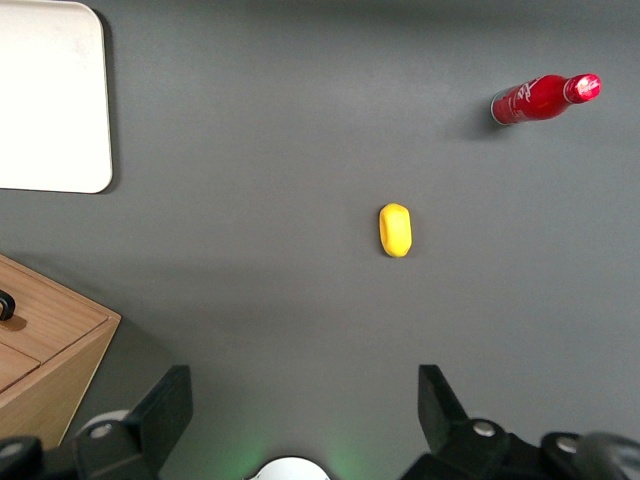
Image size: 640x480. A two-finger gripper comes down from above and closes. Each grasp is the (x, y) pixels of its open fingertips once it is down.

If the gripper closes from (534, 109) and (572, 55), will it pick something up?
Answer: No

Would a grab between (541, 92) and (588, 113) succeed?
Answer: Yes

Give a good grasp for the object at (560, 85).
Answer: [[561, 70], [566, 116]]

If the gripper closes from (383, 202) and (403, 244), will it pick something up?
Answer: No

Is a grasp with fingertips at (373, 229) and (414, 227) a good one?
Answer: Yes

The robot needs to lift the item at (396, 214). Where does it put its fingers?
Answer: [[373, 231], [414, 226]]

